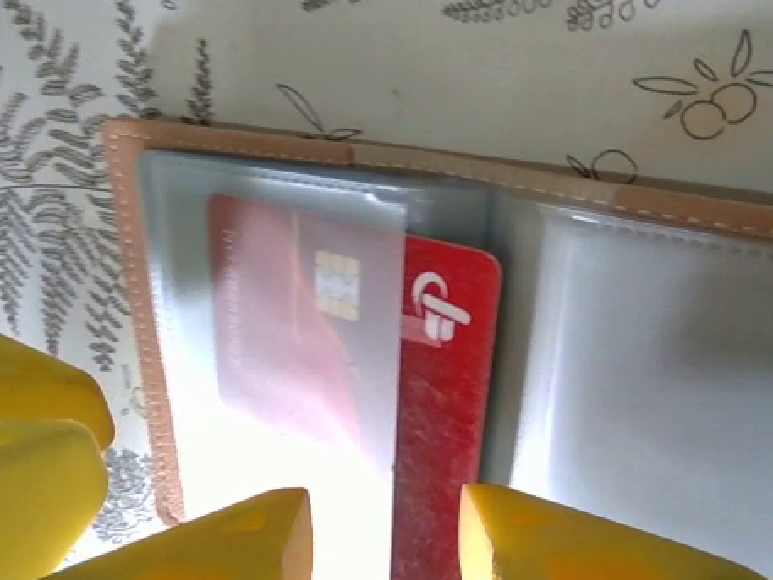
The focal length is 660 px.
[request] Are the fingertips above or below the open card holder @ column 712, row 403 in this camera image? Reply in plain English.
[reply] The fingertips appear below the open card holder @ column 712, row 403 in the camera image.
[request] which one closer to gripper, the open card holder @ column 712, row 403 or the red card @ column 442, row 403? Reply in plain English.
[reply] Go with the red card.
